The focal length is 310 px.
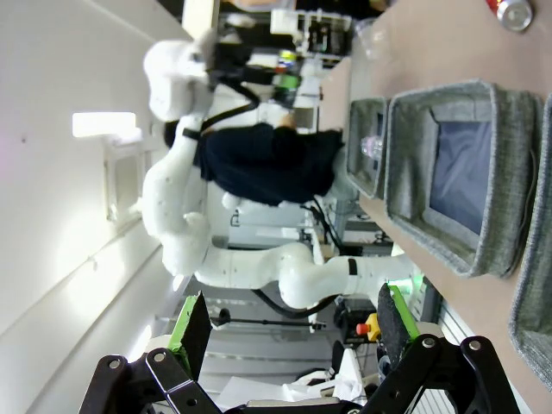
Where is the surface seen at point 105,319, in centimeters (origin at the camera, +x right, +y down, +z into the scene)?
(-145.3, 90.4, 234.1)

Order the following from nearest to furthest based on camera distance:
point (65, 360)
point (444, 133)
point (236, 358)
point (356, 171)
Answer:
point (444, 133)
point (356, 171)
point (65, 360)
point (236, 358)

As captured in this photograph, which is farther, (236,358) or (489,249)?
(236,358)

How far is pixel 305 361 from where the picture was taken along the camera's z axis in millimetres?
3460

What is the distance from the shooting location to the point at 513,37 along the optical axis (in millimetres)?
270

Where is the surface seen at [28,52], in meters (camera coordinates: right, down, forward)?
(-1.457, -0.961, 1.263)

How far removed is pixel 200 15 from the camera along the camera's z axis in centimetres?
466.9

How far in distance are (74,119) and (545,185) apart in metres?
2.434

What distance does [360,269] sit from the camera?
2.843ft

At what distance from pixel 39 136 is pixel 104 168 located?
0.812m

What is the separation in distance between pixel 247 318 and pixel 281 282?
3.355m

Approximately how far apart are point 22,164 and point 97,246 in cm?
102.0

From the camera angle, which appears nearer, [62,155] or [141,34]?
[62,155]

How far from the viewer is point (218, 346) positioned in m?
3.704

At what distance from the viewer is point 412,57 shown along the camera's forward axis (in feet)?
1.945

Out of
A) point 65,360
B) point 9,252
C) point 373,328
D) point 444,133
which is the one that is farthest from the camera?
point 65,360

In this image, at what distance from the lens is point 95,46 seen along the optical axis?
1937mm

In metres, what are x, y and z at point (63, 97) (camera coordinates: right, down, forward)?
(-1.433, -0.789, 1.696)

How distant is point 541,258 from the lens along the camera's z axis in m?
0.194

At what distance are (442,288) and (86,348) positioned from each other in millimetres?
2495

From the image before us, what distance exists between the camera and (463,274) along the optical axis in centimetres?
30.5

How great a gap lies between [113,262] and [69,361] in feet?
3.224

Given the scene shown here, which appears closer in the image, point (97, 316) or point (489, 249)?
point (489, 249)
